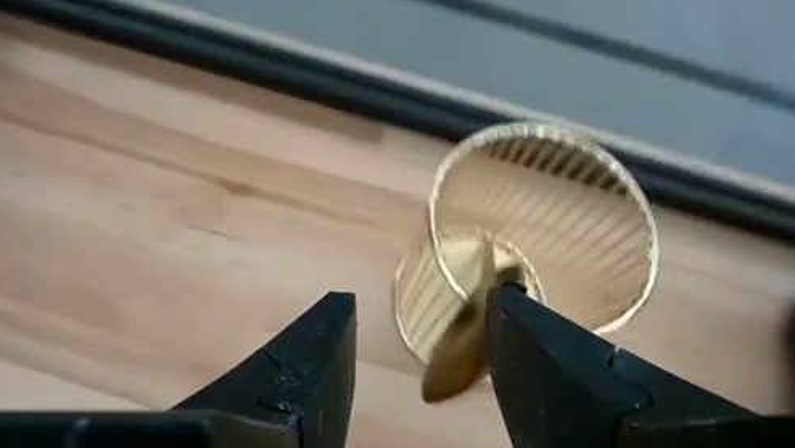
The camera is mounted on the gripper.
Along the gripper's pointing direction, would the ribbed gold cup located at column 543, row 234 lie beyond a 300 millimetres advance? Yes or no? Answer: No
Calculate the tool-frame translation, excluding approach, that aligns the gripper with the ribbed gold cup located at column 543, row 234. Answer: 83 millimetres to the right, then 59 millimetres down
